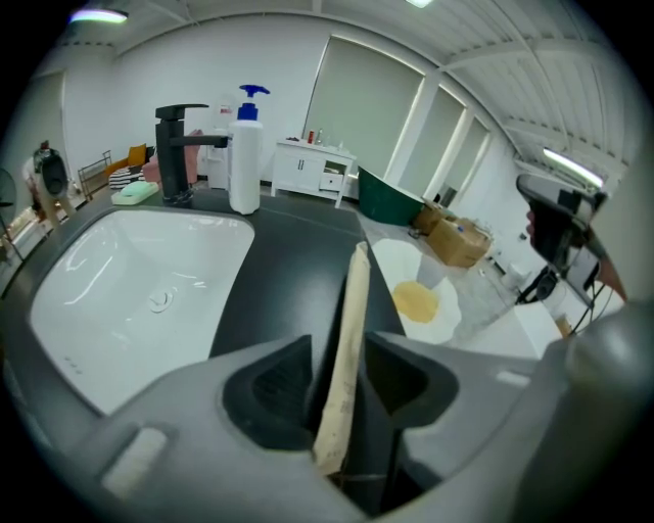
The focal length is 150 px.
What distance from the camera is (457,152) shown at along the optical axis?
2.125 metres

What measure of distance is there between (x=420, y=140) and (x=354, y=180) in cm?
142.4

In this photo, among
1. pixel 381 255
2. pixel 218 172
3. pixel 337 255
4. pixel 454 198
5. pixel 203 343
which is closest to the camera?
pixel 203 343

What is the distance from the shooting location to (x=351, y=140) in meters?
2.091

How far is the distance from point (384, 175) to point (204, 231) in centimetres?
299.3

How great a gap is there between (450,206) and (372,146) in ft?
7.770

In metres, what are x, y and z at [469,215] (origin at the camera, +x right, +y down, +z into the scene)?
(3.365, -1.113, 3.069)

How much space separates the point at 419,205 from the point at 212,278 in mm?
2784

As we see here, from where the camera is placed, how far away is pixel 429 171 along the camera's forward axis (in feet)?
8.195

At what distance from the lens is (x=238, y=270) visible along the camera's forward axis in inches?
6.31

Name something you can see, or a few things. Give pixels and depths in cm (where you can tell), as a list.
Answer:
- black tabletop [296, 241]: 21.7 cm
- white basin [134, 290]

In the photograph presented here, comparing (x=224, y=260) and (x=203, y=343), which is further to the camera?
(x=224, y=260)

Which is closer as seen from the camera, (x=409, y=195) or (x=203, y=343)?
(x=203, y=343)

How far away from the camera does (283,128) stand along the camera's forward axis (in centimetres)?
179.2

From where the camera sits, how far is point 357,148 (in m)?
2.186

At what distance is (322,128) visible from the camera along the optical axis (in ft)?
6.287

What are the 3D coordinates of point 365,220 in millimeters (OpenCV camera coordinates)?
(456, -593, 2268)

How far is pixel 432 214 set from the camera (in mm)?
2221
